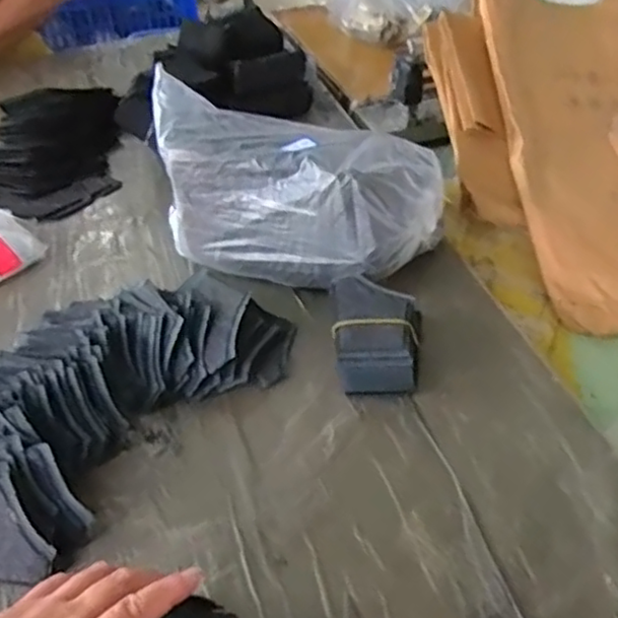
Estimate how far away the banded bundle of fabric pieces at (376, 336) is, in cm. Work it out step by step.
Edges: (362, 277), (362, 395)
True size ≈ 11.0 cm
Apparent size = 395 - 277 = 118 px
Focal length ≈ 670 px
Depth = focal length · true size / apparent size = 670 · 11.0 / 118 = 62.5 cm
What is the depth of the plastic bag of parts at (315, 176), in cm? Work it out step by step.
Edges: (157, 150), (440, 236)
True size ≈ 31.5 cm
Apparent size = √((440 - 157)² + (236 - 150)²) = 296 px
Depth = focal length · true size / apparent size = 670 · 31.5 / 296 = 71.3 cm
